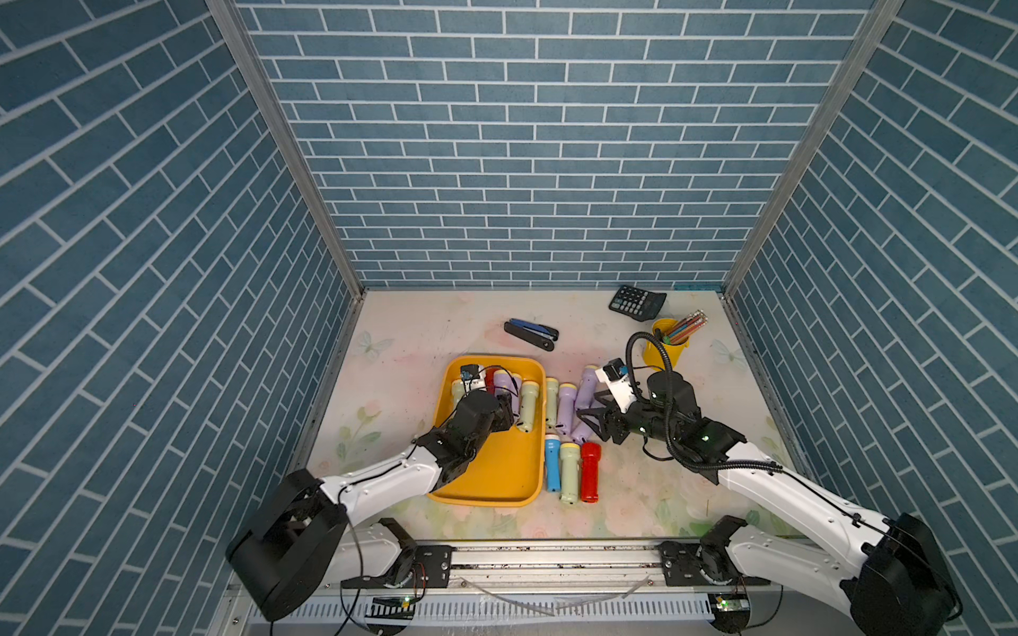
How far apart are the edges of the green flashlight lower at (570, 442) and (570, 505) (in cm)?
12.8
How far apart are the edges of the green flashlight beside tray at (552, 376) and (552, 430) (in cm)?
13.5
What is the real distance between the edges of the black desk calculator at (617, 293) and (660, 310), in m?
0.142
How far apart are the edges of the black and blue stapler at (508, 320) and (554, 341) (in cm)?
14.9
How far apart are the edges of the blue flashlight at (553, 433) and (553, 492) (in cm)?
12.5
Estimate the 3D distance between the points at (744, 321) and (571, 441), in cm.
70.9
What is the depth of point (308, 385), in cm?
101.7
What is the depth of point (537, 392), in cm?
96.1
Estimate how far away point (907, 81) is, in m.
0.693
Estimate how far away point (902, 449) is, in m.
0.697
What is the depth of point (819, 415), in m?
0.896
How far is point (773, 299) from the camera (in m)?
1.066
